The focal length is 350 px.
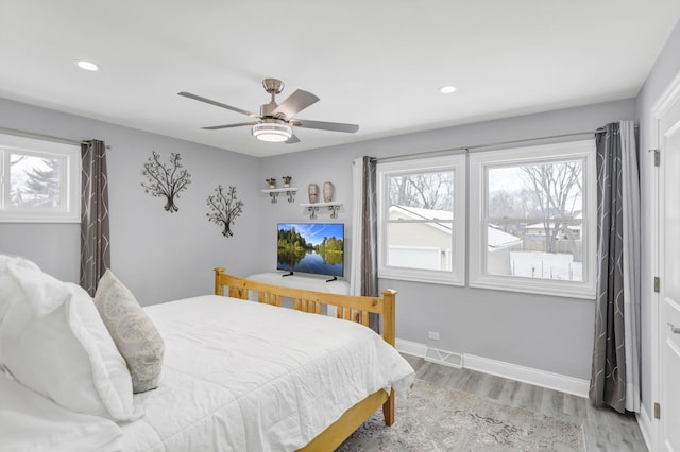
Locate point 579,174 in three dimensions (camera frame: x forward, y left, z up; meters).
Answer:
(3.12, -2.16, 0.46)

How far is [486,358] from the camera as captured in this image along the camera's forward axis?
344cm

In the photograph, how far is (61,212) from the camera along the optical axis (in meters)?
3.34

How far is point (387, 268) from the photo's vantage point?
4109 millimetres

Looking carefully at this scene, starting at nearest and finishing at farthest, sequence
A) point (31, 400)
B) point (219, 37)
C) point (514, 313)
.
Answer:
point (31, 400)
point (219, 37)
point (514, 313)

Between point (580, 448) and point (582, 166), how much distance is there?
2227 mm

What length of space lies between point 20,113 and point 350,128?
2.97 meters

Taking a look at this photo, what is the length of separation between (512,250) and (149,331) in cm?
320

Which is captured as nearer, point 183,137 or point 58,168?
point 58,168

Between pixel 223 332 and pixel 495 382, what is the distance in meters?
2.52

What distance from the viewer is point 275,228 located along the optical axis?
16.8ft

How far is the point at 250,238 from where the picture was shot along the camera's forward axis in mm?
5203

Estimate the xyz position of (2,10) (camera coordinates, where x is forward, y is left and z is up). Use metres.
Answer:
(1.77, 1.72, 1.10)

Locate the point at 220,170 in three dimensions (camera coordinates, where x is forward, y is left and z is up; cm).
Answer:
(479, 165, 77)

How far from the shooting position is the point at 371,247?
13.3ft

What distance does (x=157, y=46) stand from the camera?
212 cm

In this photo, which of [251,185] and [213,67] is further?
[251,185]

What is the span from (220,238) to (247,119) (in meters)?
1.87

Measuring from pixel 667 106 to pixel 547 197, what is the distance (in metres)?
1.40

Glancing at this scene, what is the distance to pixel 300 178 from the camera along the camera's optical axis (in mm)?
4879

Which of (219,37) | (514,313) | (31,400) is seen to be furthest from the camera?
(514,313)

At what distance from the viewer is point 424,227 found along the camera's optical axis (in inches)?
157

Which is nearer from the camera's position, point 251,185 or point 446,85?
point 446,85
